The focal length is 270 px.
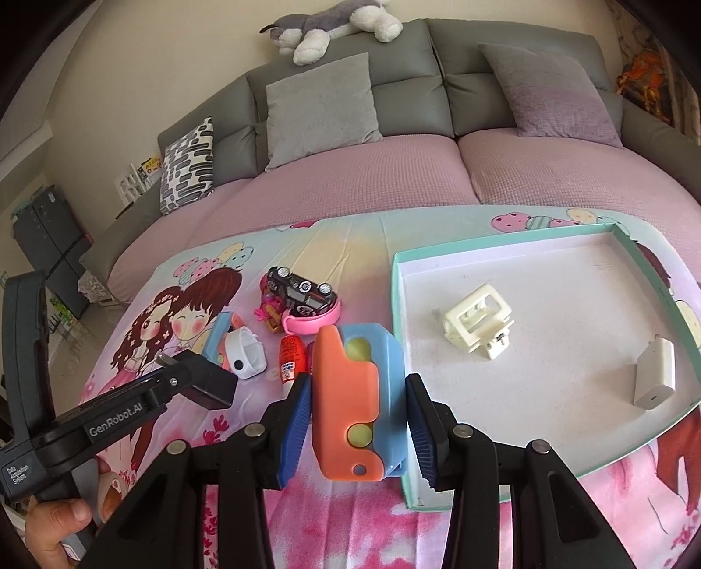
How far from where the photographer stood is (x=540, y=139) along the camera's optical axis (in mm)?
481

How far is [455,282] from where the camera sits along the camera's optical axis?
0.841 ft

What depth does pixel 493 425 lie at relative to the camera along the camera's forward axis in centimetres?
16.2

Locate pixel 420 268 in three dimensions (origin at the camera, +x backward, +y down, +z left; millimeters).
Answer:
(-276, -43, -69)

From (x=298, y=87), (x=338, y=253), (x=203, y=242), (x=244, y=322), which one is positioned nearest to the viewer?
(x=244, y=322)

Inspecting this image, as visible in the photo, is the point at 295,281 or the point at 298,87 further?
the point at 298,87

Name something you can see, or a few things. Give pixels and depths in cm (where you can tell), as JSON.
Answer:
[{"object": "teal-rimmed tray", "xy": [397, 306], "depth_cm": 23.0}, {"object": "pink watch", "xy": [313, 326]}, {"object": "white charger", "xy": [655, 376]}, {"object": "dark cabinet", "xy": [48, 244]}, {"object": "cream hair clip", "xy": [478, 320], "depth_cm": 19.6}, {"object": "plush dog", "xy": [332, 26]}]

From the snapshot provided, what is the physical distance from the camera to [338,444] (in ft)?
0.33

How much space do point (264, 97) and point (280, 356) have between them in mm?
1177

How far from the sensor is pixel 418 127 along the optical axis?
0.73 m

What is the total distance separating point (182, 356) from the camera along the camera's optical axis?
16.9 cm

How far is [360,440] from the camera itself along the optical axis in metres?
0.10

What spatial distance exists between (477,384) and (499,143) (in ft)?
2.14

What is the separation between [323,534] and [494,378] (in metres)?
0.17

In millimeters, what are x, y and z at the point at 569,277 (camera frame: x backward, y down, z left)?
(-212, -33, -220)

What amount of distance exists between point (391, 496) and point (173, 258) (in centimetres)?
68.6

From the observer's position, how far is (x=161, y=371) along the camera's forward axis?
0.437 feet

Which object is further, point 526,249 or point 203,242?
point 203,242
